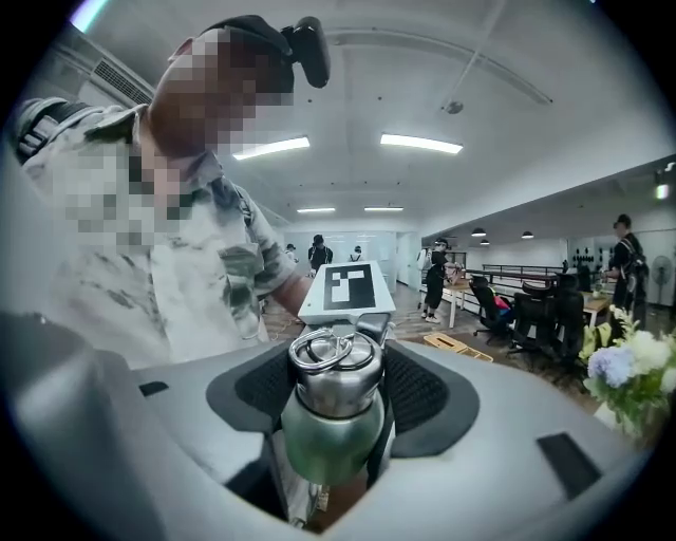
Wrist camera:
Quick one: depth of the point at (444, 166)? (in metres) Leave out the unit.
3.33
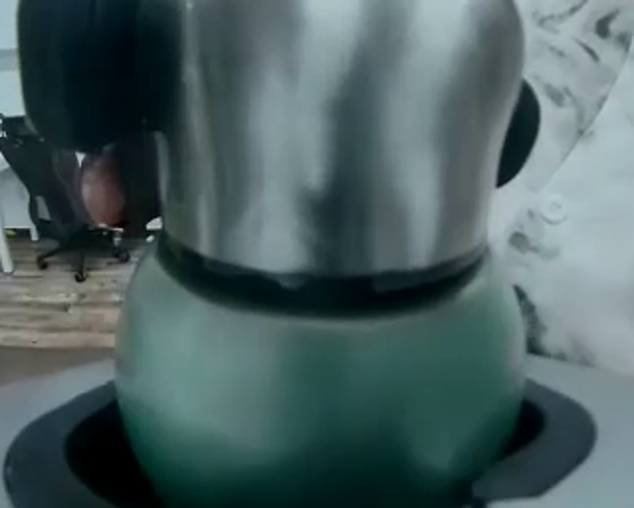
Quick one: depth of the steel lid at (345, 84)? (in metres) Leave out the unit.
0.07
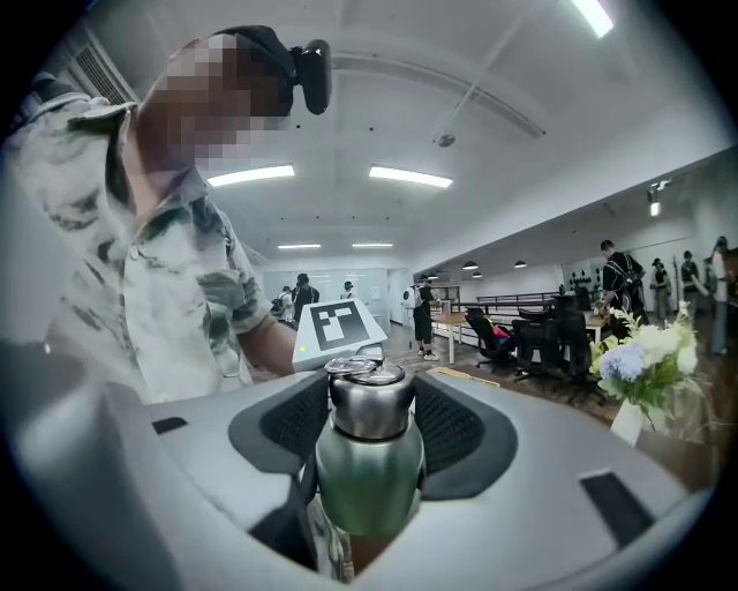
Quick one: depth of the lid at (373, 404)? (in metres) Leave out the unit.
0.08
